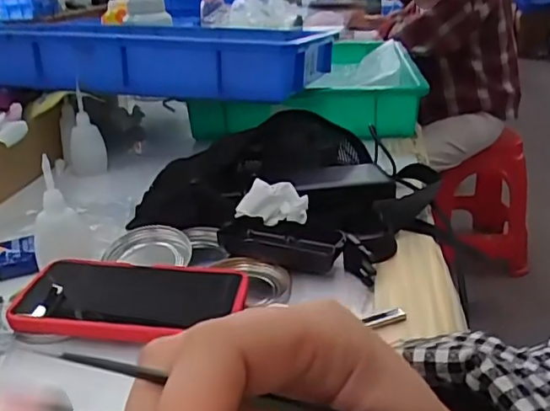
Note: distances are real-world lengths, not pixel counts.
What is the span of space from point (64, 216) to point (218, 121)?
401 mm

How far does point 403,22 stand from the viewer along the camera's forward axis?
159.5 centimetres

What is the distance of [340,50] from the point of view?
1183mm

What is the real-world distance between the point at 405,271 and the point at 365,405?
1.121ft

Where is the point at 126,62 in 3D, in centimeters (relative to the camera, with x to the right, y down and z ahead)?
(-18.2, -17.4, 68.5)

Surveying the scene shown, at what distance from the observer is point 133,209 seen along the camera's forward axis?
583 mm

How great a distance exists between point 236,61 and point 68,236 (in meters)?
0.275

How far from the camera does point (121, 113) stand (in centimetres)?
96.7

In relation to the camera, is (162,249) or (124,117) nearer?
(162,249)

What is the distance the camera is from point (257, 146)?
68.6 cm

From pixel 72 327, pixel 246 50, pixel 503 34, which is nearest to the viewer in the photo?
pixel 72 327

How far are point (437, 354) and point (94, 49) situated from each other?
23.12 inches

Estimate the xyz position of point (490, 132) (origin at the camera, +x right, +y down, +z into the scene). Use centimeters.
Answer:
(69.9, -23.7, 182.4)

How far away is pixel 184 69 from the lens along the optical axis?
0.666 m

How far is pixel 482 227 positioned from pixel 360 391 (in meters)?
2.183

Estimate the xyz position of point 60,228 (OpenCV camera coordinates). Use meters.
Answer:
(-0.180, 0.019, 0.471)

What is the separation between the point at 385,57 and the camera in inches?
48.79

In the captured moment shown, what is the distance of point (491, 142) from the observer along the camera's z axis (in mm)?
1845

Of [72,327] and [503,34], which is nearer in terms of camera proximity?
[72,327]

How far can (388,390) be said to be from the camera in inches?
6.19

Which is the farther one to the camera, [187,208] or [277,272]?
[187,208]

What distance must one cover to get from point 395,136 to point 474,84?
1.016 meters

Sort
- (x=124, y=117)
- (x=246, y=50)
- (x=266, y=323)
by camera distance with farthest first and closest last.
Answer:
(x=124, y=117) → (x=246, y=50) → (x=266, y=323)
